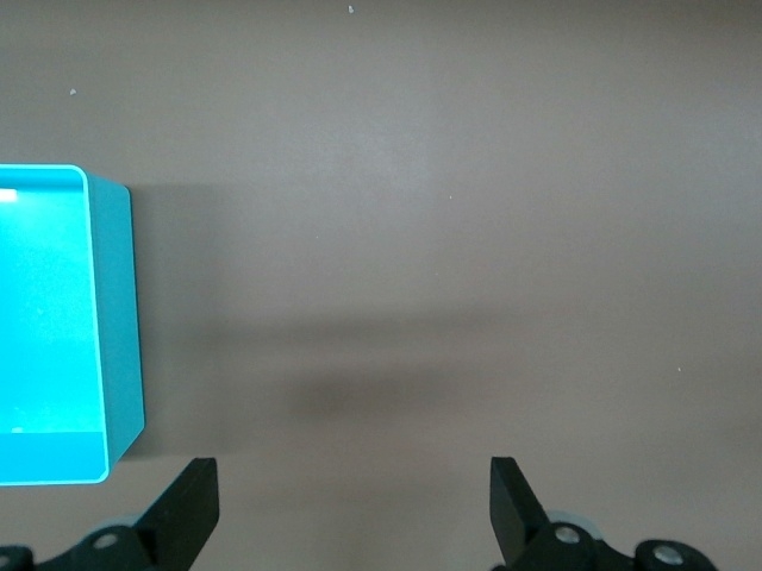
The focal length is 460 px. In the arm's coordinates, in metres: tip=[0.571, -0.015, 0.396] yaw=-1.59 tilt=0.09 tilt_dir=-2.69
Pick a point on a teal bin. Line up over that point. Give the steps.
Teal bin: pixel (120, 321)
Going straight down, the gripper lands at: (363, 289)
Offset right in the image ≈ -0.264 m
Offset up in the image ≈ -0.022 m
Image right, in the arm's axes = (cos(yaw), sin(yaw)) = (cos(-1.59), sin(-1.59)) = (-0.019, -1.000)
Image up, in the arm's axes = (-sin(yaw), cos(yaw)) = (1.000, -0.019)
Move = offset right × image right + offset up × image up = -0.264 × (-0.019, -1.000) + (-0.022) × (1.000, -0.019) = (-0.017, 0.264) m
Goal = tip + move = (0.571, -0.015) + (-0.017, 0.264) = (0.554, 0.249) m
Distance to move = √((-0.017)² + 0.264²) = 0.265 m
Lined up to begin with (within 0.02 m)? 0.265 ≥ 0.02, so no
